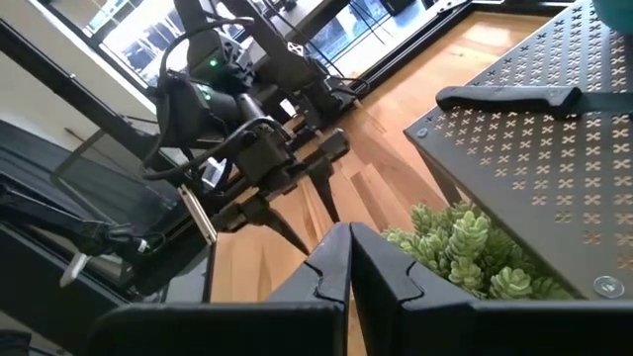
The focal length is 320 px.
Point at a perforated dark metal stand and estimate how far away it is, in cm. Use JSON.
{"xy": [541, 168], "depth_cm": 18.8}
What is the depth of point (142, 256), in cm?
80.7
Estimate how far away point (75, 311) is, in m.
2.284
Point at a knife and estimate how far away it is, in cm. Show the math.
Location: (559, 102)
Edge pixels: (534, 86), (534, 112)
Size in the image = 112 - 86 = 26 px
Real size ≈ 1.7 cm
Distance from the camera = focal length * real size / size in the image = 320 * 1.7 / 26 = 20.9 cm
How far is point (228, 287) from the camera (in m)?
0.544
